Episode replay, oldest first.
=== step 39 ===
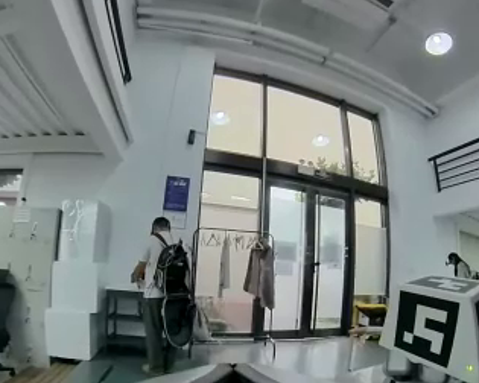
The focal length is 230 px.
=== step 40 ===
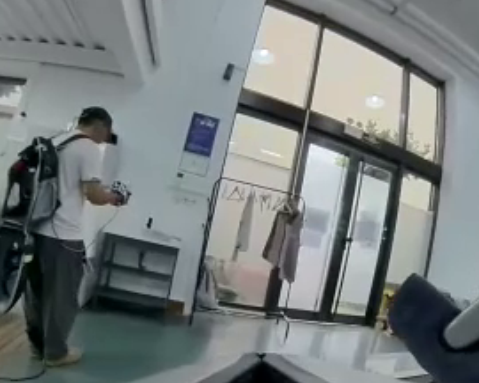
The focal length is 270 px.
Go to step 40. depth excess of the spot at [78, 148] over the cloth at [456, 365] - 1.21 meters.
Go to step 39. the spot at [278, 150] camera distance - 3.61 meters.
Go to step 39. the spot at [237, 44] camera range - 3.67 meters.
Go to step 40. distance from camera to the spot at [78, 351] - 1.38 meters.
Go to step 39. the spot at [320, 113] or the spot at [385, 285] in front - The spot at [385, 285].
